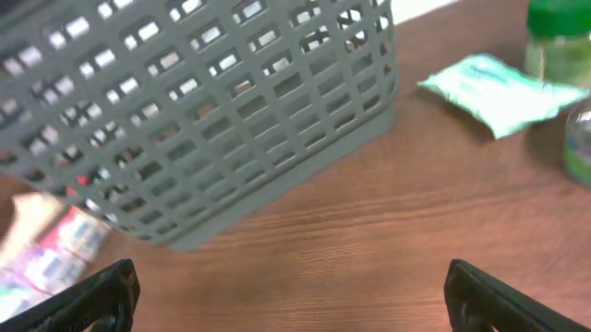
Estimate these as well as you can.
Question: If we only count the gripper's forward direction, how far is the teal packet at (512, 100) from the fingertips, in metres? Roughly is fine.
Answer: Close to 0.19 m.

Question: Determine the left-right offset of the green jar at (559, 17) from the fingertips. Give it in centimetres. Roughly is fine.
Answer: That's 21 cm right.

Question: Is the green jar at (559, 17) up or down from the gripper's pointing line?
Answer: You'd move up.

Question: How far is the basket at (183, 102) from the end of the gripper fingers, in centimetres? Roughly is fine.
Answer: About 19 cm straight-line.

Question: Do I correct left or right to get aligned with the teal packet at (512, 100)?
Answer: The teal packet at (512, 100)? right.

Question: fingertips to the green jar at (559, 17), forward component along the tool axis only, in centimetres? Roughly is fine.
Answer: 19 cm from the fingertips.

